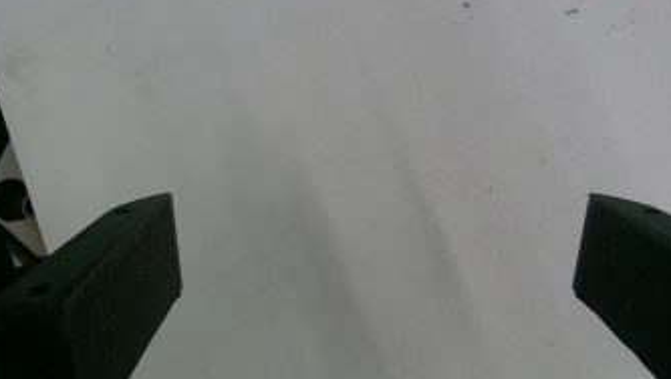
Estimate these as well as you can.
Query: Which is further off, the spot at pixel 397,220 or the spot at pixel 131,216?
Result: The spot at pixel 397,220.
Query: Can you tell how far the spot at pixel 17,125 is from the camera?
Result: Approx. 17 cm.
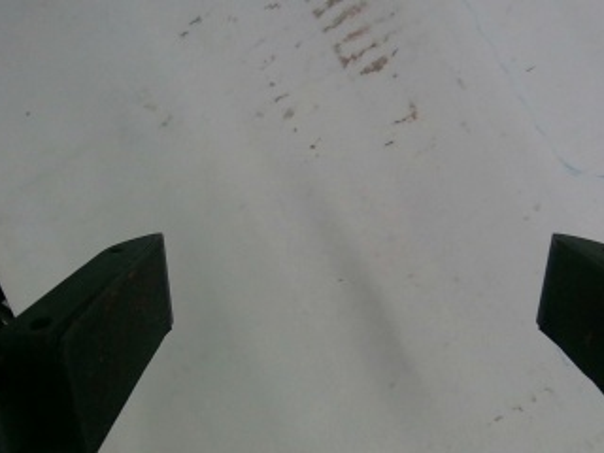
Query: Can you tell how far the spot at pixel 484,163 is from the camera?
Result: Approx. 22 cm.
